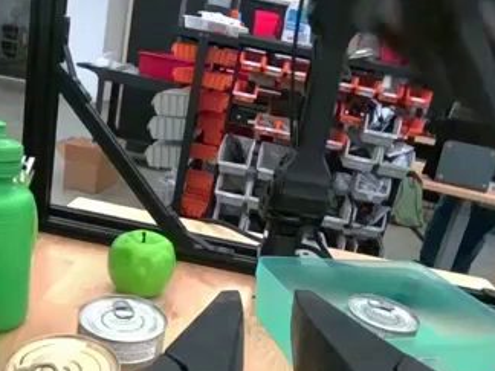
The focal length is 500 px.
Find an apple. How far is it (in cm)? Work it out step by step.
Location: (141, 252)
Edge pixels: (109, 264), (174, 264)
Apparent span = 174 - 109 = 65 px
Physical span: about 7.5 cm
Distance from the camera = focal length * physical span / apparent span = 500 * 7.5 / 65 = 57.7 cm
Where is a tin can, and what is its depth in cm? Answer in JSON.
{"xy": [63, 368], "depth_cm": 37.6}
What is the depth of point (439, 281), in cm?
64.5
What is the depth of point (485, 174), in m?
2.097
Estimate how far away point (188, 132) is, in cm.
266.9
